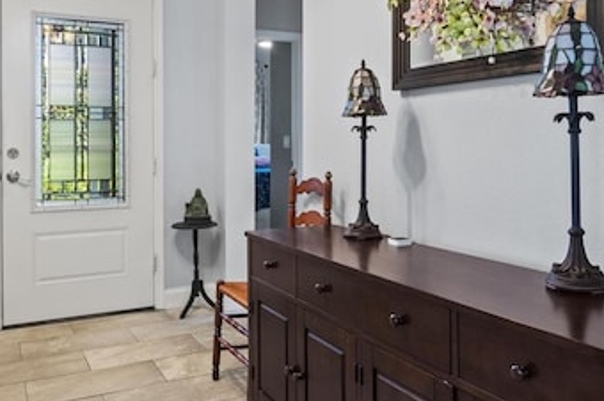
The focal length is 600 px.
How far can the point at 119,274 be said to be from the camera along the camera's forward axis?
398cm

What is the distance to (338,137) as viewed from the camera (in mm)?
2735

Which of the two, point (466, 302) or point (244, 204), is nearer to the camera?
point (466, 302)

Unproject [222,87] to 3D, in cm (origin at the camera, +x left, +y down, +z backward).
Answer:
(55, -78, -405)

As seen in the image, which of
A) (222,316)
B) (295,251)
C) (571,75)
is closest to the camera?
(571,75)

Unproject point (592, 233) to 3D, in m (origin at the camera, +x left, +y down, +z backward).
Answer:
(-0.77, 0.08, -1.65)

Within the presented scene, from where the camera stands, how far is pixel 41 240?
12.2 feet

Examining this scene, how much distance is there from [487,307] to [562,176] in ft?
1.81

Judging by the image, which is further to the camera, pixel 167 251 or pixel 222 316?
pixel 167 251

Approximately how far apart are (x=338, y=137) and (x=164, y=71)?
1.77 meters

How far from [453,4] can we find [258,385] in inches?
62.6

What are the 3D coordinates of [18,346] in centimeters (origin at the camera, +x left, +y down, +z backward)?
(159, 81, -337)

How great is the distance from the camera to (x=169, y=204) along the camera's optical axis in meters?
4.11

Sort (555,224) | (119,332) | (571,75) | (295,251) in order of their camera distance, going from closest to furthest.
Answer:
1. (571,75)
2. (555,224)
3. (295,251)
4. (119,332)

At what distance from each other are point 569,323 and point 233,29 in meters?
3.24

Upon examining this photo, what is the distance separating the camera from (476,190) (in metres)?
1.99

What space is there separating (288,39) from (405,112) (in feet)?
11.5

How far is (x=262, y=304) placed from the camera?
2.36m

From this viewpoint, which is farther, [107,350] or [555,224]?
[107,350]

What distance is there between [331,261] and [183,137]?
2499 mm

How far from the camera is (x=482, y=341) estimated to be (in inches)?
54.1

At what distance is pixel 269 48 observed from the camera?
688 cm

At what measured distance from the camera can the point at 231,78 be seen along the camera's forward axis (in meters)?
4.02
